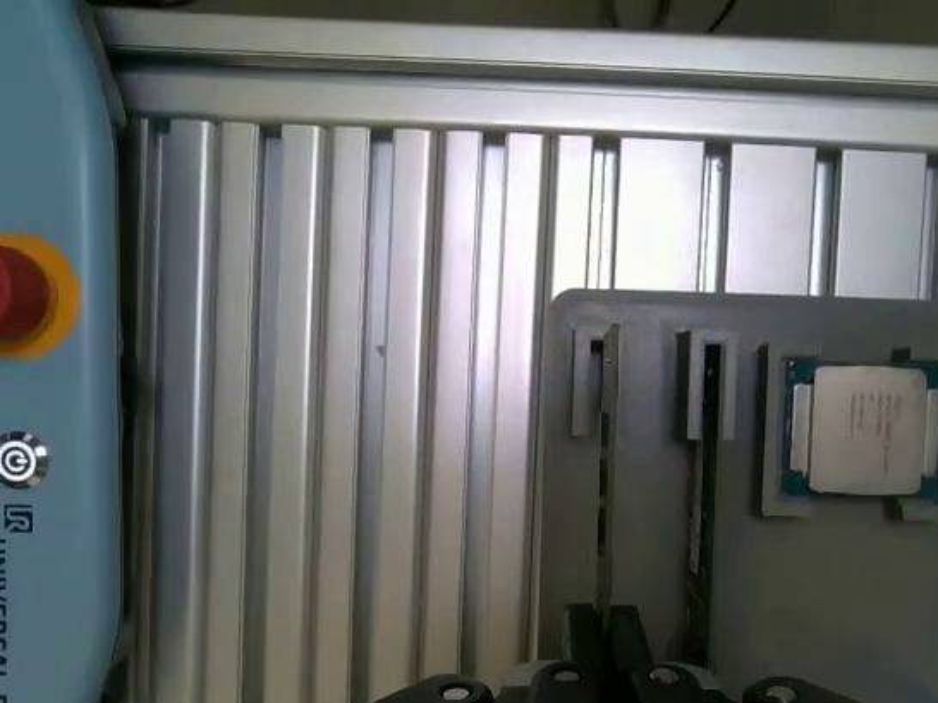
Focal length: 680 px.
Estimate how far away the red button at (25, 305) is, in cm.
19.7
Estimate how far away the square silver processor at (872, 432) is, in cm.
22.5
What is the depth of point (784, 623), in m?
0.238
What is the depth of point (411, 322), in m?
0.242
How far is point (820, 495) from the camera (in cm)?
23.6
